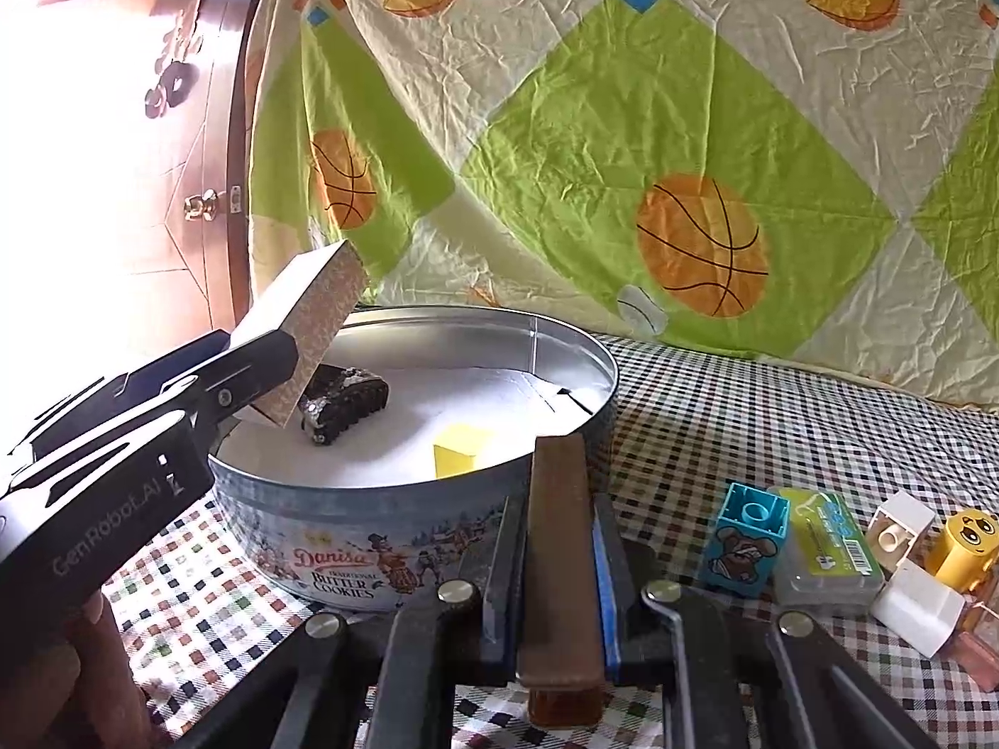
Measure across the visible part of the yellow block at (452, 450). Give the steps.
Actual span: about 2.9 cm
Edges: (433, 452), (485, 447)
Apparent span = sqrt((485 - 433)^2 + (452 - 447)^2) = 52 px
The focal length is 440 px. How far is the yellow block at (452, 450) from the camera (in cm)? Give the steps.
Distance from the camera = focal length * actual span / apparent span = 440 * 2.9 / 52 = 24.5 cm
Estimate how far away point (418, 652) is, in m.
0.060
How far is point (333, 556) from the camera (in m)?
0.143
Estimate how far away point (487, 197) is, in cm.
51.0
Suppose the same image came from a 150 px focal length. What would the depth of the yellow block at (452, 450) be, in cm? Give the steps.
Distance from the camera = focal length * actual span / apparent span = 150 * 2.9 / 52 = 8.4 cm
